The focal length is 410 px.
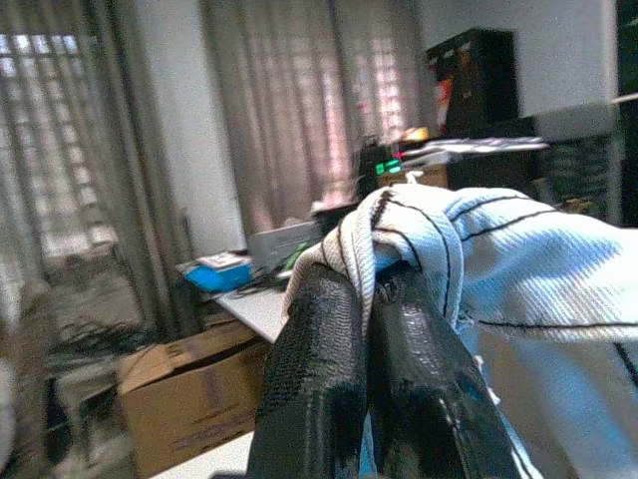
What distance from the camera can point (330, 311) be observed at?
6.8 centimetres

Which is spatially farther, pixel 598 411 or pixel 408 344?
pixel 598 411

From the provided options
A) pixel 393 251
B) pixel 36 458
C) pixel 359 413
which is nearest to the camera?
pixel 359 413

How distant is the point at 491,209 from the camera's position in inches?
3.98

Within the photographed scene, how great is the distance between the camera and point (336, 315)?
0.068 metres

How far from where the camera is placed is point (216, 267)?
50.10 inches

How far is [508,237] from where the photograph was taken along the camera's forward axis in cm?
9.6

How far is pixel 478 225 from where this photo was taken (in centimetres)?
9.8

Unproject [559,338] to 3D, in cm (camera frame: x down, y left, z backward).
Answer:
(2.2, -5.4, -9.0)

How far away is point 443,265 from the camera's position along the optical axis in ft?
0.278

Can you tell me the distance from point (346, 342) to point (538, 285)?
56mm

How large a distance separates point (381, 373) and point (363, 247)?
2.4 cm

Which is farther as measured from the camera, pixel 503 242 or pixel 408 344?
pixel 503 242

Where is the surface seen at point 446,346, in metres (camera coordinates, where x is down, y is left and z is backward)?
(0.017, -0.020, -0.064)

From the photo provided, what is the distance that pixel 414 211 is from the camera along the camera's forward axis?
8.8cm

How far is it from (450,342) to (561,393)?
54 mm

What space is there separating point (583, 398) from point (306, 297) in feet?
0.242

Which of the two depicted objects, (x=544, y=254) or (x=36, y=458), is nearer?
(x=544, y=254)

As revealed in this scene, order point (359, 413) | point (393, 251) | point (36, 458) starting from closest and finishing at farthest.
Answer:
point (359, 413)
point (393, 251)
point (36, 458)

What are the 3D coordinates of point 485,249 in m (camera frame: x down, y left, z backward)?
(0.002, -0.040, -0.097)

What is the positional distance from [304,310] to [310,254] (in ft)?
0.071

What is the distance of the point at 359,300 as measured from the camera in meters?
0.074

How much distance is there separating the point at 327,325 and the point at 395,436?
20 mm
